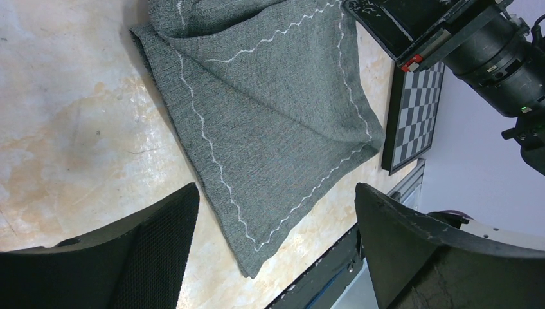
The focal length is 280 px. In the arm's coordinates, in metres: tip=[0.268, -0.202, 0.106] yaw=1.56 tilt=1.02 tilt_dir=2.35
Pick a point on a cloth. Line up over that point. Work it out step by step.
Cloth: at (252, 59)
Where the gripper would land: (184, 161)
Offset right in the image ≈ 0.047 m
Offset up in the image ≈ 0.076 m
Image right, in the arm's axes = (cos(yaw), sin(yaw)) = (cos(1.56), sin(1.56)) = (0.011, 1.000)
Image up, in the arm's axes = (-sin(yaw), cos(yaw)) = (-1.000, 0.011)
Move = offset right × image right + offset up × image up = 0.047 × (0.011, 1.000) + 0.076 × (-1.000, 0.011) = (-0.075, 0.048) m
Target = tip + move = (0.268, -0.202) + (-0.075, 0.048) = (0.193, -0.154) m
Length of the move = √((-0.075)² + 0.048²) = 0.089 m
Lined up to begin with (within 0.02 m)? 0.089 ≥ 0.02, so no
